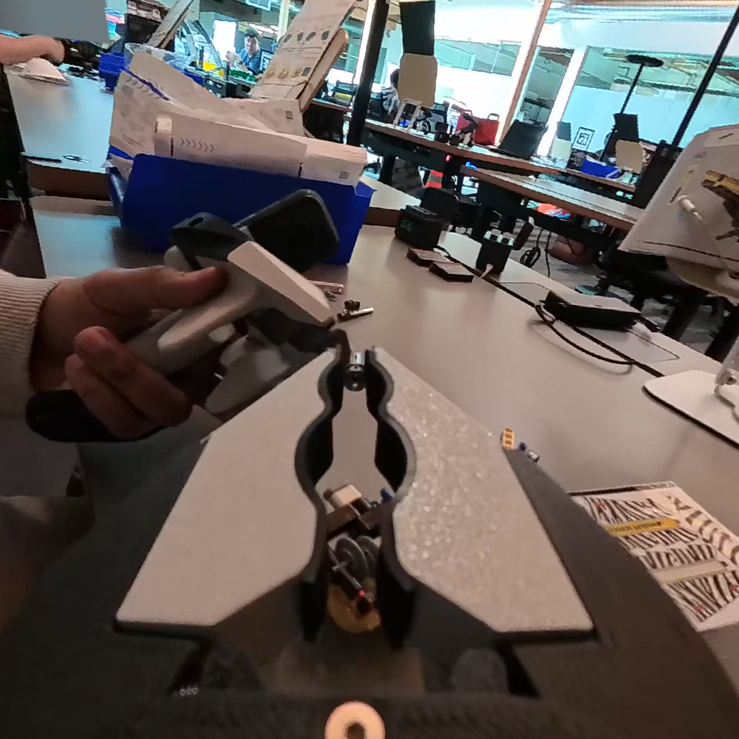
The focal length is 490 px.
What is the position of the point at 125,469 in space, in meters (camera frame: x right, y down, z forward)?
(-0.133, 0.055, 0.261)

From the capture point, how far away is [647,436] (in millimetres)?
440

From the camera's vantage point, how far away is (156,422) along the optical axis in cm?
24.0

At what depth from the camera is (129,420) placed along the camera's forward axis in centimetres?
23.6

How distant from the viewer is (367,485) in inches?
11.68

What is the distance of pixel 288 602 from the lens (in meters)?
0.067

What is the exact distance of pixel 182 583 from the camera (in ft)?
0.219

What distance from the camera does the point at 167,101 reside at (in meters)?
0.537

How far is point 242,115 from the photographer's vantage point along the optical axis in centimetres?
57.2

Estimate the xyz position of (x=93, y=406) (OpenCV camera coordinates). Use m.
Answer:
(-0.131, 0.019, 0.229)

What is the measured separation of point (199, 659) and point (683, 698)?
2.26 inches

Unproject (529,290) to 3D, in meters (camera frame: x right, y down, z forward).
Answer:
(0.248, -0.120, 0.788)

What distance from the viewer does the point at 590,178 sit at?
4.399m
